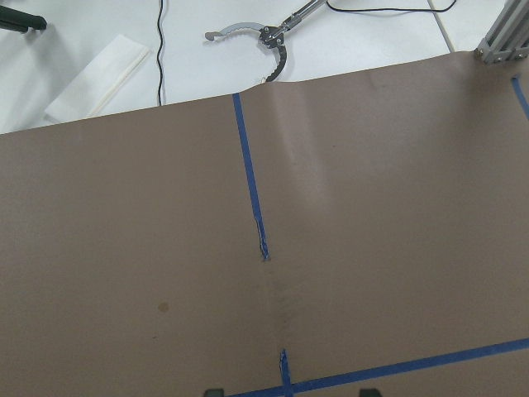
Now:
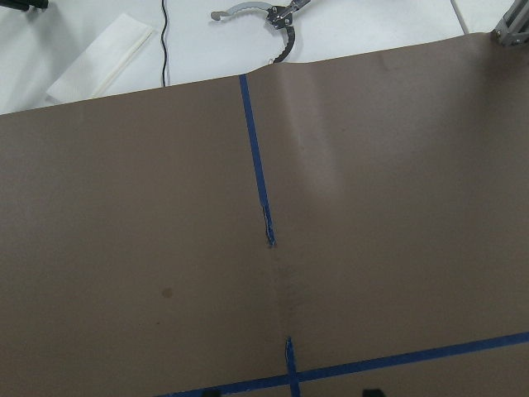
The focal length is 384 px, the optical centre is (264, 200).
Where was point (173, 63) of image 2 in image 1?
[168, 82]
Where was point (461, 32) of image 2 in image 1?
[447, 50]
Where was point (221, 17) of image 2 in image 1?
[215, 37]
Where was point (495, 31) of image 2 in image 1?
[478, 50]
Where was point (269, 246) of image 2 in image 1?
[263, 260]
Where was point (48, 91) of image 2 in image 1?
[46, 110]
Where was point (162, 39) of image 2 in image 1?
[158, 59]
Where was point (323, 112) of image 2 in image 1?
[314, 128]
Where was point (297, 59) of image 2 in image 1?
[289, 77]
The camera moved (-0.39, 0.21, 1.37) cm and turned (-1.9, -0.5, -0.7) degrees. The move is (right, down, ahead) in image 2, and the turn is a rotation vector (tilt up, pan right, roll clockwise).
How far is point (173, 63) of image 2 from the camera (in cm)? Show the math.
Match in image 1: (168, 82)
Lens distortion: small
Without the rotation = (168, 82) rotated by (1.9, 0.5, 0.7) degrees = (172, 67)
Parallax in y = 67 - 63 = 4 px, too small to triangulate
Depth by eye: about 68.9 cm
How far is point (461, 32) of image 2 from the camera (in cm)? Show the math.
Match in image 1: (447, 50)
Lens distortion: small
Without the rotation = (447, 50) rotated by (1.9, 0.5, 0.7) degrees = (456, 37)
Parallax in x = 456 - 461 = -5 px, too small to triangulate
Depth by eye: about 68.8 cm
